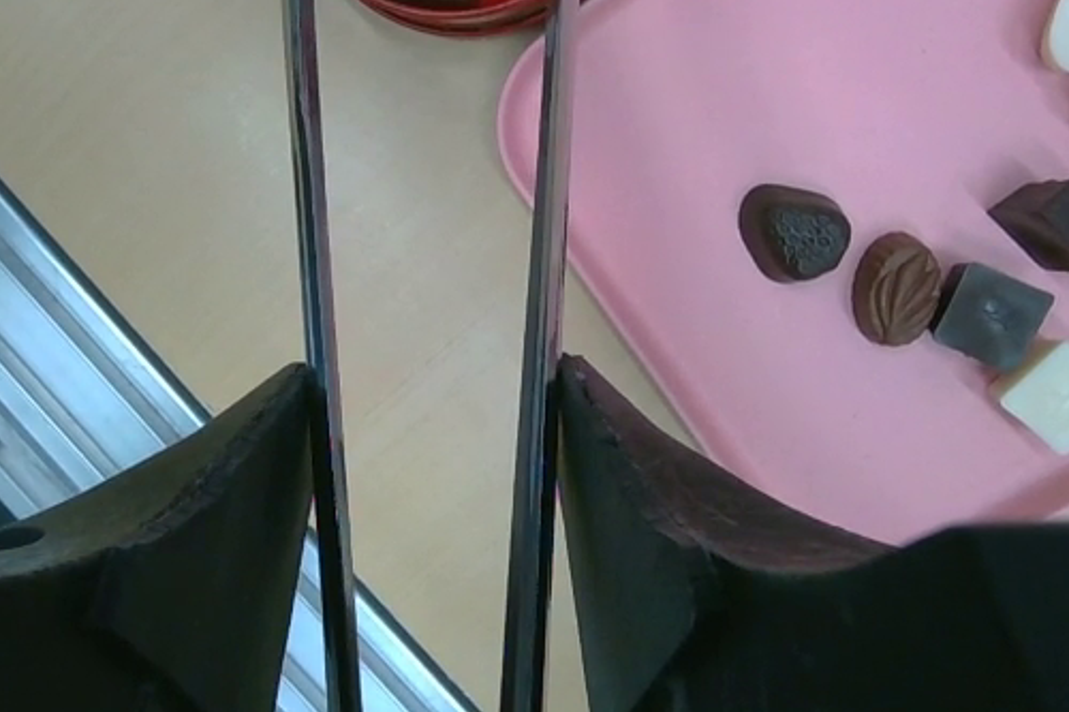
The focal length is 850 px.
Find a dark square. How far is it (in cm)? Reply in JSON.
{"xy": [990, 315], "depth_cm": 25.0}
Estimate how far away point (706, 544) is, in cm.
6.8
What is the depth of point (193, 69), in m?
0.293
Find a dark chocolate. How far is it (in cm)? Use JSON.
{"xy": [1057, 221], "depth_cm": 23.8}
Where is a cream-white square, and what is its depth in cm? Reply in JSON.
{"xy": [1063, 396], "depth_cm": 25.1}
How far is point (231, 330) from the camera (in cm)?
30.6
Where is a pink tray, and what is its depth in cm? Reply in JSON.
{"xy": [830, 37], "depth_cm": 26.1}
